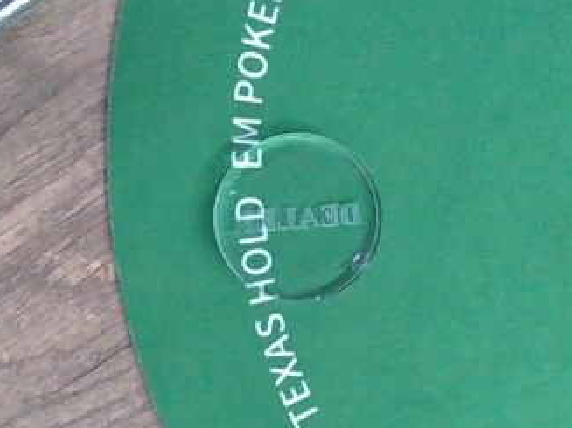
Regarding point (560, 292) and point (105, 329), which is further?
point (560, 292)

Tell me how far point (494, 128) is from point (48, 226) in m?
0.170

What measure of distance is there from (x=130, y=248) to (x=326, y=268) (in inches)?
2.79

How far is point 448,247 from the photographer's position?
0.860 ft

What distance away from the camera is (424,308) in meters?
0.259

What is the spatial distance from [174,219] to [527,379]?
0.493ft

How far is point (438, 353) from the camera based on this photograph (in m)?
0.260

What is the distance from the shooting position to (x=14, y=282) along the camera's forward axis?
0.772ft

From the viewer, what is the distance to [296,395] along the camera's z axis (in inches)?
9.79

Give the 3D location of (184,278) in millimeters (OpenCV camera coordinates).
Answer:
(-36, 23, 244)

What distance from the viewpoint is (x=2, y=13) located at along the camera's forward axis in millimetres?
229

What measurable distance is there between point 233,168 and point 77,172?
0.055m

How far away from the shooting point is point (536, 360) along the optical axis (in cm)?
26.7

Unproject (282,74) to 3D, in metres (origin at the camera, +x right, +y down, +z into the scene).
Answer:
(-0.001, -0.051, 0.254)

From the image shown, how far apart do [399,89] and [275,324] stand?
9.9 cm

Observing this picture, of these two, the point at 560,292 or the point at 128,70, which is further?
the point at 560,292

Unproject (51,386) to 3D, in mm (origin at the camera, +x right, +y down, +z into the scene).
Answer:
(-82, 61, 235)

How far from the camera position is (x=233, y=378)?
245mm

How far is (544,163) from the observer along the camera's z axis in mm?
271

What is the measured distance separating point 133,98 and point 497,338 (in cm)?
16.3

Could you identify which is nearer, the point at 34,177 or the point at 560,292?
the point at 34,177
